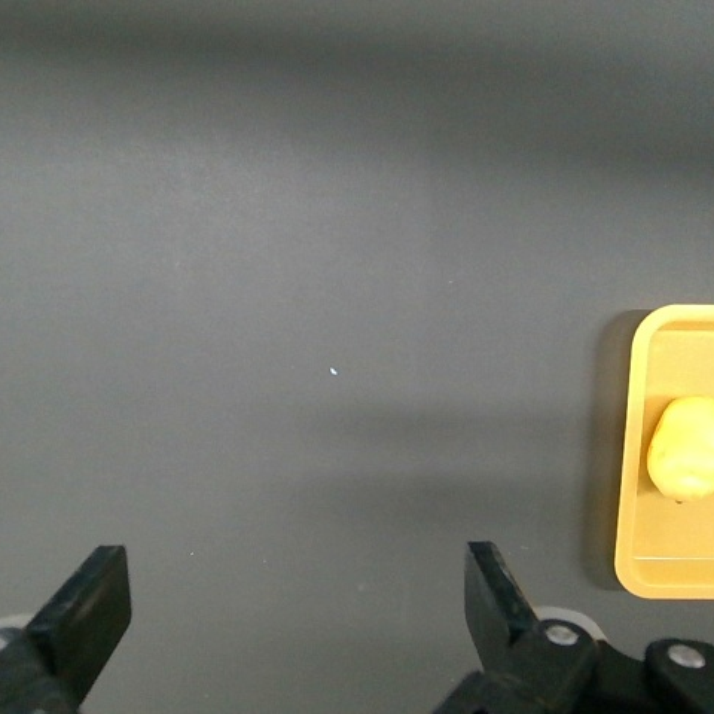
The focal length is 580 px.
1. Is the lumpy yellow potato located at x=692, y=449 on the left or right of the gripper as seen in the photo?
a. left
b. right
b
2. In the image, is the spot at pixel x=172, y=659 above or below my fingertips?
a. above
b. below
b
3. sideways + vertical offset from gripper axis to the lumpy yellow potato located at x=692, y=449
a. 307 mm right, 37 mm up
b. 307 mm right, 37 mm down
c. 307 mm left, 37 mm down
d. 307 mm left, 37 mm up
b
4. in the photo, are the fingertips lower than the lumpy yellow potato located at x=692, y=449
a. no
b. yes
b
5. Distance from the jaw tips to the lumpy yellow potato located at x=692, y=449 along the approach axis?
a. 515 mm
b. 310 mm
b
